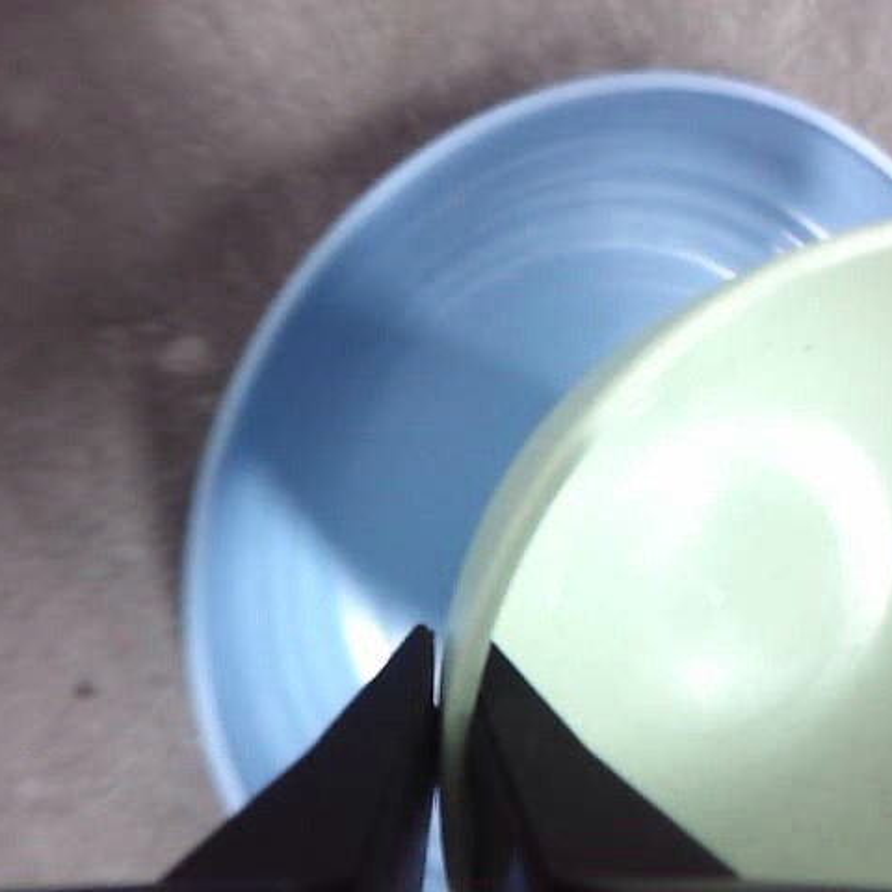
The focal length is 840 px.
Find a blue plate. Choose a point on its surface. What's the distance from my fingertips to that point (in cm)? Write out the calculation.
Where the fingertips would meet: pixel (455, 650), depth ≈ 12.3 cm
Blue plate: pixel (573, 214), depth ≈ 18.6 cm
Ahead = object depth − fingertip depth = 18.6 − 12.3 = 6.3 cm
Right of the fingertips ≈ 2.6 cm
Down from the fingertips ≈ -8.1 cm
Straight-line distance = √(ahead² + right² + down²) = √(6.3² + 2.6² + (-8.1)²) = 10.6 cm
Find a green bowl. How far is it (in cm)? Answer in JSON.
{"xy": [751, 556], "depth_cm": 16.1}
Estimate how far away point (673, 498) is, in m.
0.16
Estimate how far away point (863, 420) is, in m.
0.15
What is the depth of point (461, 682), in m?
0.09
